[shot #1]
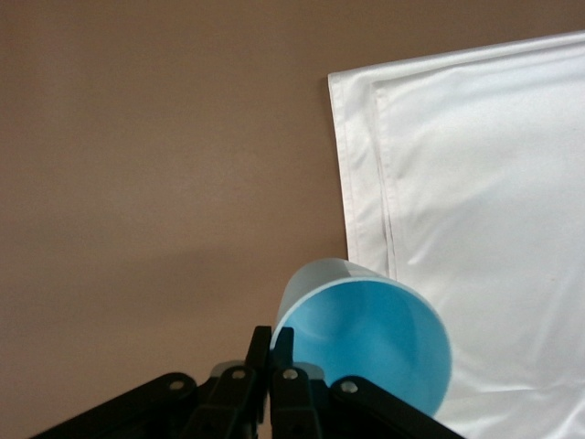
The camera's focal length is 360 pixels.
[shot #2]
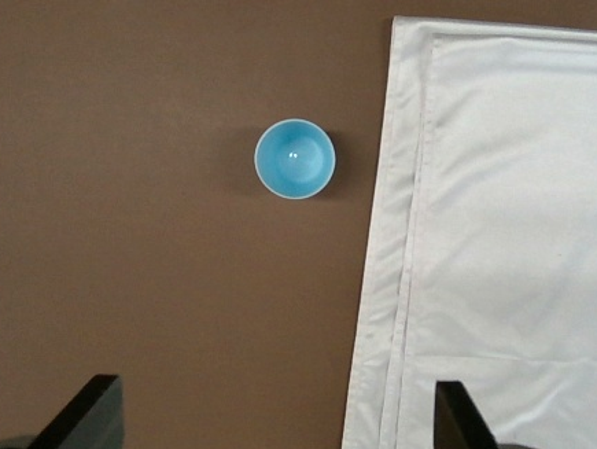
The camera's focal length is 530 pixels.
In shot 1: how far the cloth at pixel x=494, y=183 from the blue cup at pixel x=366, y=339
roughly 24.4 centimetres
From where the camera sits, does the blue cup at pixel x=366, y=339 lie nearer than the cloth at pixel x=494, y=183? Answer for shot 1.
yes
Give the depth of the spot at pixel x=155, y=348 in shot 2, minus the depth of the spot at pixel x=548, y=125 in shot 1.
27.0 centimetres
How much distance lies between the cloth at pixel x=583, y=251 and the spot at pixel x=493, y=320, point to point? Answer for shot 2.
roughly 12.5 centimetres
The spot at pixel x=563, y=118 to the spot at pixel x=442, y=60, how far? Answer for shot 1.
roughly 13.5 centimetres
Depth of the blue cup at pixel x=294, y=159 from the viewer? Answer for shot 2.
roughly 59.0 centimetres
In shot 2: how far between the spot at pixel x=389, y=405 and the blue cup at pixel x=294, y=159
roughly 29.9 centimetres
